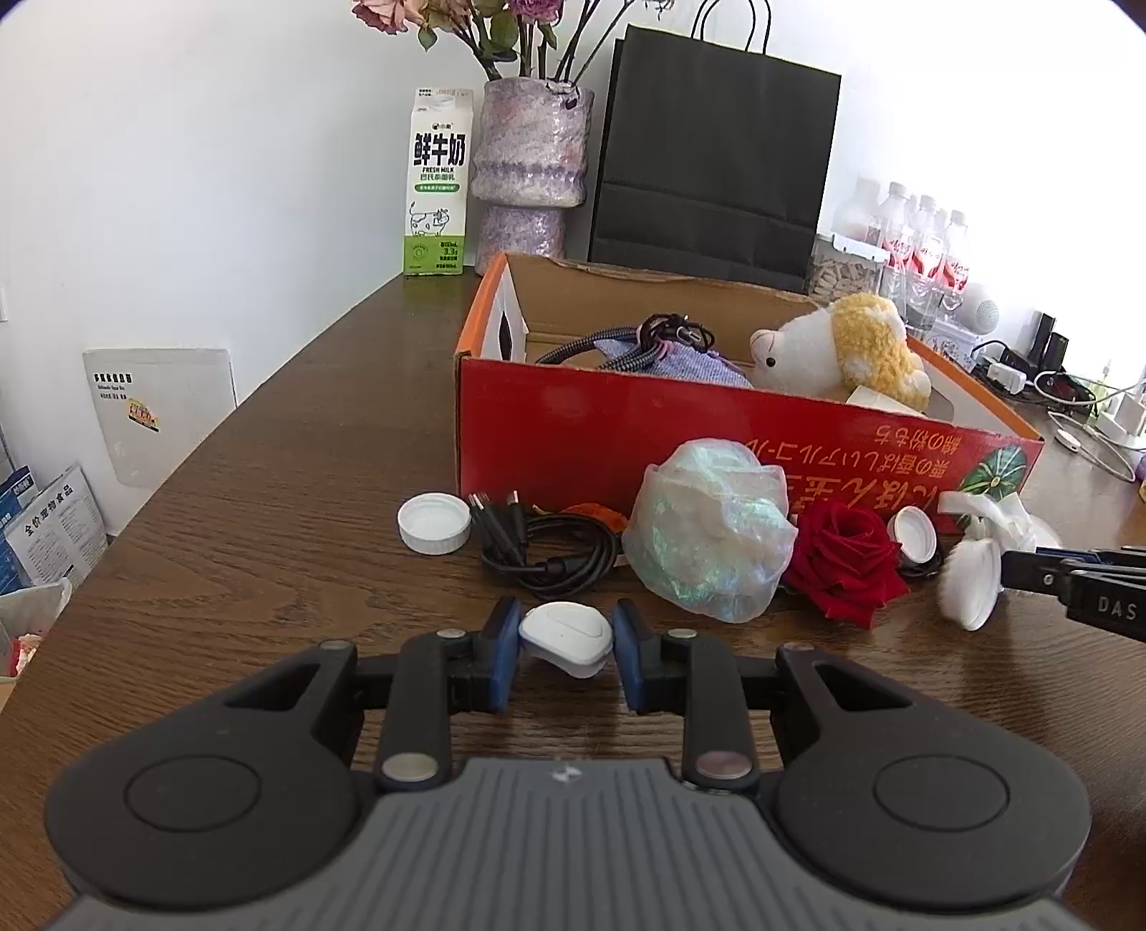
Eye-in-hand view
Tell me the distance between the red cardboard box at pixel <563, 435> and the white cap at pixel <431, 521>.
Approximately 0.063 metres.
Give me the width of the white cap at pixel <431, 521>, please.
Approximately 0.029 metres.
For the red cardboard box and the yellow-white plush toy, which is farther from the camera?
The yellow-white plush toy.
